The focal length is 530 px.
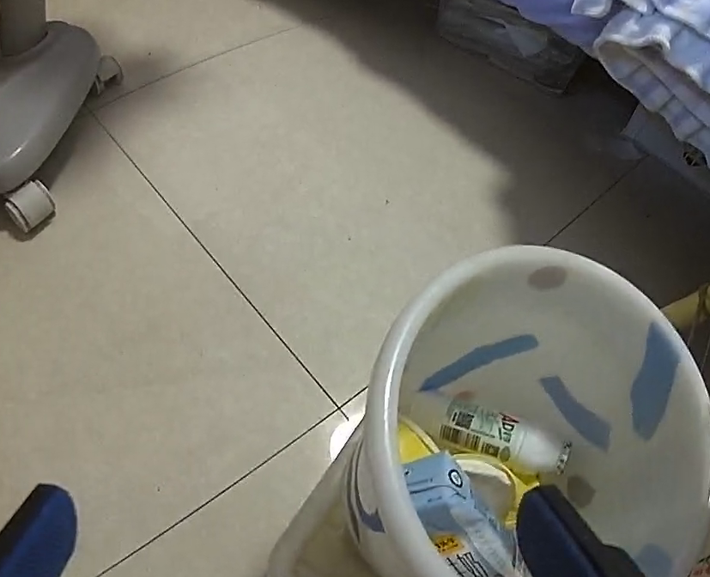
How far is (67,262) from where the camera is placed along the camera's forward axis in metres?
0.56

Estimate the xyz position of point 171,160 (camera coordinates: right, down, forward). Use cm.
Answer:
(-24.3, -17.8, 67.0)

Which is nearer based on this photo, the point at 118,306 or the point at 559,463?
the point at 559,463

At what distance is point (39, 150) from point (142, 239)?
0.18m

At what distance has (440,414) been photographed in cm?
31.9

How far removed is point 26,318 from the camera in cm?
51.9

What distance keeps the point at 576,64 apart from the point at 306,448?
78.5 centimetres

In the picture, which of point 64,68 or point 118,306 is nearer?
point 118,306

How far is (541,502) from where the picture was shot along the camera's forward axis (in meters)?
0.10

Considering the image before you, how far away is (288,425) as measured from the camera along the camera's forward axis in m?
0.50

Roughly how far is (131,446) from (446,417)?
31.9 centimetres

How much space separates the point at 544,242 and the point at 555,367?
39.6cm

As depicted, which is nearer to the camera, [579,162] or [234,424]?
[234,424]

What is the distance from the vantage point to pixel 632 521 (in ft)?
0.82

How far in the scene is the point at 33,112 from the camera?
1.859 feet

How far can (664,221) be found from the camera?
751 mm

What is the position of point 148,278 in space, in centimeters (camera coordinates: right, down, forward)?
(-23.2, -1.4, 56.7)
